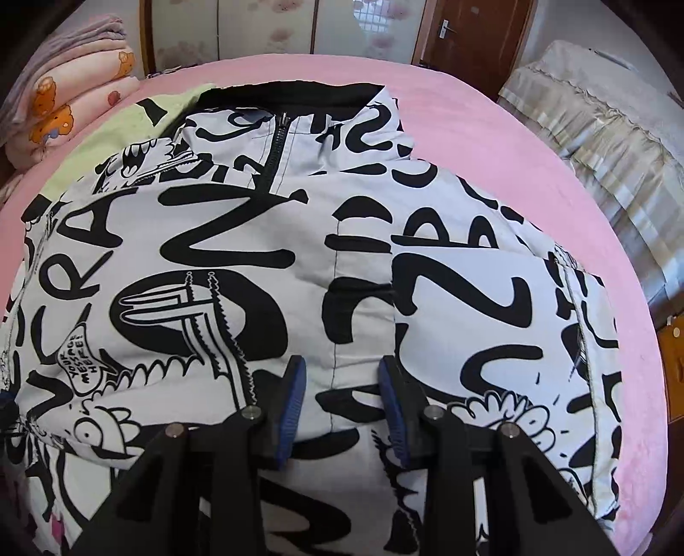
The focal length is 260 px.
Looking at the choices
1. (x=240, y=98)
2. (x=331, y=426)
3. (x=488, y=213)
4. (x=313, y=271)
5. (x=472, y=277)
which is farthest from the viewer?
(x=240, y=98)

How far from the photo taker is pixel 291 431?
0.264ft

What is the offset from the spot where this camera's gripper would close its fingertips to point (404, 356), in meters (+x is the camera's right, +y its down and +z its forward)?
(0.031, -0.004, 0.005)

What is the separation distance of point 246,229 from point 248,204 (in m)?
0.02

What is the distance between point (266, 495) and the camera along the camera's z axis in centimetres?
8.4

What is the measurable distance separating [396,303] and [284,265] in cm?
6.5

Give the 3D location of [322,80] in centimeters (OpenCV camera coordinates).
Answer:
(-5.1, -50.0, 45.7)

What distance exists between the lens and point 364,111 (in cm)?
24.9

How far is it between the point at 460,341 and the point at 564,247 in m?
0.21

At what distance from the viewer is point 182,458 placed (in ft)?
0.17

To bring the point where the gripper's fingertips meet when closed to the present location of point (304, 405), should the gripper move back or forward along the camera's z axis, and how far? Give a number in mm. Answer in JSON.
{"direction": "back", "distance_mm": 23}

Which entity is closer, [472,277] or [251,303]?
[251,303]

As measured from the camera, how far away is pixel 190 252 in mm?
132

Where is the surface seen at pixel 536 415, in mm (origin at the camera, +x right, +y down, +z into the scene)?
(122, 76, 119)

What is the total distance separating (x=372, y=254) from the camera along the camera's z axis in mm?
138

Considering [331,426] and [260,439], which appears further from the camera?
[331,426]

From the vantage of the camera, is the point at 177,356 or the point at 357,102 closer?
the point at 177,356

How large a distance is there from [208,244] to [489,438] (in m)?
0.16

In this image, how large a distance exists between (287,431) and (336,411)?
3.4 cm

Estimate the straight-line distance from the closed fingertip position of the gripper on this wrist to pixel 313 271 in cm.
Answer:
5.1

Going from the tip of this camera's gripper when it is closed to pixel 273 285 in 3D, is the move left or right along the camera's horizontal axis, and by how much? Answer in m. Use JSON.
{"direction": "left", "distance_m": 0.037}

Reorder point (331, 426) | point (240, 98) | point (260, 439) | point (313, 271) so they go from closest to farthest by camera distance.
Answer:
point (260, 439) < point (331, 426) < point (313, 271) < point (240, 98)

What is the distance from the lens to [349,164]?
0.21 m

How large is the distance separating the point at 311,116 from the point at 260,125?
60mm

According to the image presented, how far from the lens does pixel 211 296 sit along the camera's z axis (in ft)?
0.39

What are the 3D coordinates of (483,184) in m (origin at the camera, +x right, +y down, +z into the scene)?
(0.160, -0.125, 0.249)

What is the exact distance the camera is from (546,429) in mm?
113
